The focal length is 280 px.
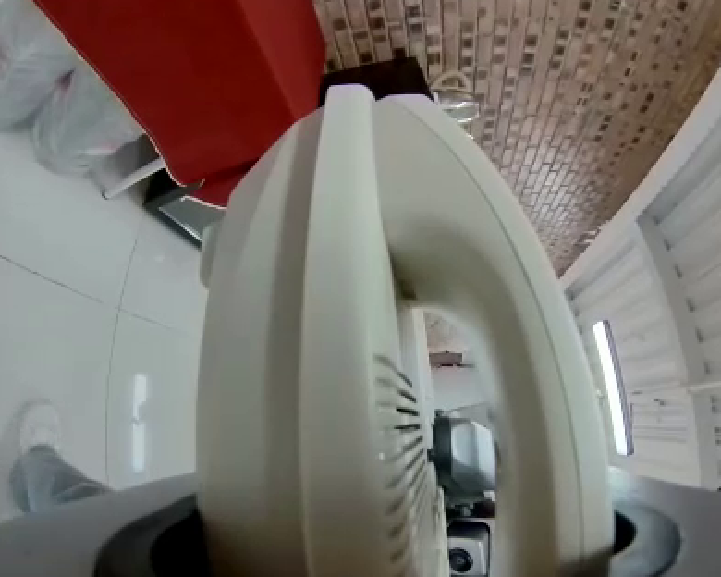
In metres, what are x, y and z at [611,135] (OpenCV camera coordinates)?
(1.370, -0.951, 1.162)

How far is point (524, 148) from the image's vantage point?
1311 mm

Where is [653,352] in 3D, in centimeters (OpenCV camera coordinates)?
(321.9, 57.2, 204.6)

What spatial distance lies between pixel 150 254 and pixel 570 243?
3066mm

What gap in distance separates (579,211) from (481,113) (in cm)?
138.1

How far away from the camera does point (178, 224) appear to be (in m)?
0.88

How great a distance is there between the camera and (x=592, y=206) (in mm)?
1772

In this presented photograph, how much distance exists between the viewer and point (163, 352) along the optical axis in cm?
79.4

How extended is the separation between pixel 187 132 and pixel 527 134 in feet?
4.82

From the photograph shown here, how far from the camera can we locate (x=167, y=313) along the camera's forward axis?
2.732 feet

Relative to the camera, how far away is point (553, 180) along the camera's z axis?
1527mm

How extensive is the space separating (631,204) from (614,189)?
1.186ft

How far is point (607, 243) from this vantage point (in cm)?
228.3

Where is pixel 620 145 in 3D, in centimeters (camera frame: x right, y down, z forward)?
(150.6, -95.3, 121.1)

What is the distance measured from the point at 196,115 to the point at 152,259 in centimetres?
56.2

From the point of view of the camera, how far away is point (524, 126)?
3.878 ft

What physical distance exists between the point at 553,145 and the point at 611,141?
40.8cm

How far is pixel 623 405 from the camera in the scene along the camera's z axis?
94.28 inches
